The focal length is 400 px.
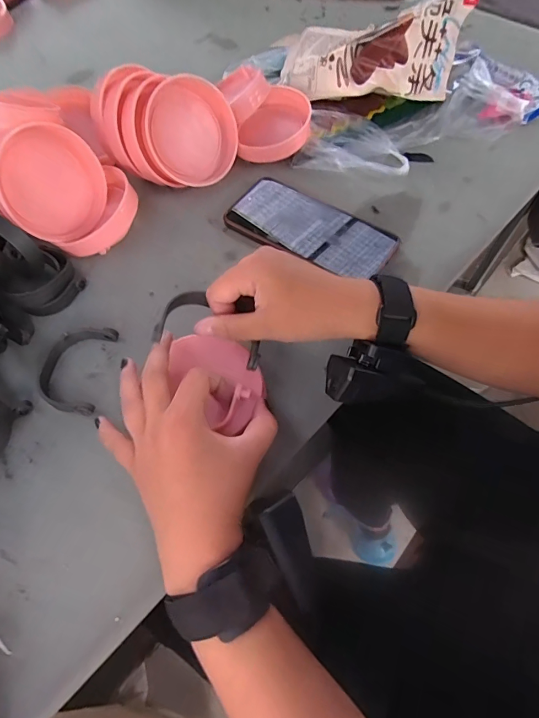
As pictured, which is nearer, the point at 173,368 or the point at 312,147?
the point at 173,368

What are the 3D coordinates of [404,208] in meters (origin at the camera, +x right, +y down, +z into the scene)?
(0.141, -0.157, 0.420)

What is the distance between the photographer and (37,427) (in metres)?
0.32

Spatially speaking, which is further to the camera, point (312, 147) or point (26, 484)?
point (312, 147)

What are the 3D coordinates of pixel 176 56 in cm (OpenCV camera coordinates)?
(-14.2, -46.3, 61.5)

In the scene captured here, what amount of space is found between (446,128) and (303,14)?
0.33m

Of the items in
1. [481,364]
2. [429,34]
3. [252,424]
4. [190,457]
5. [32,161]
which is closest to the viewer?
[190,457]

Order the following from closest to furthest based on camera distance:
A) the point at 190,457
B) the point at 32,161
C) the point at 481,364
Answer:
the point at 190,457 → the point at 481,364 → the point at 32,161

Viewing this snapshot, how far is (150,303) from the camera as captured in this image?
1.237 feet

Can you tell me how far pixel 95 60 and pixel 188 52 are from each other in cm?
13.7

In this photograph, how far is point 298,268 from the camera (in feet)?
0.95

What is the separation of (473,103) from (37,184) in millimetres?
488

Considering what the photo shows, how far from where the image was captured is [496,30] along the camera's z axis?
0.58 m

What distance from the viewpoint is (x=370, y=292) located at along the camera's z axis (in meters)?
0.29

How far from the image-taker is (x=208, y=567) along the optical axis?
0.22 m

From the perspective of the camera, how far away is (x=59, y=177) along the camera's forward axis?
1.233ft

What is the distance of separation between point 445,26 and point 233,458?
0.50 m

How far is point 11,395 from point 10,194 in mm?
175

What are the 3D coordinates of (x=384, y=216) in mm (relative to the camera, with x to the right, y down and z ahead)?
(118, -146, 411)

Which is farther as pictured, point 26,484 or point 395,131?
point 395,131

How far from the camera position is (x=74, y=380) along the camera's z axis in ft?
1.11

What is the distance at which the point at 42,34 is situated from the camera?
614mm

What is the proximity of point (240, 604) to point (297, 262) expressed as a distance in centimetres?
21.9
